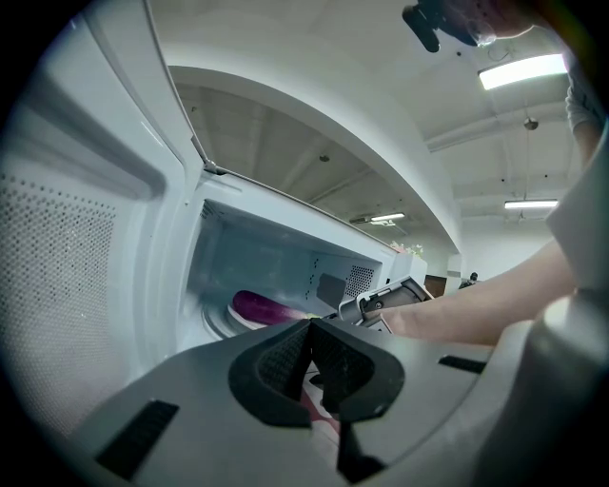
pixel of the purple eggplant:
<262, 306>
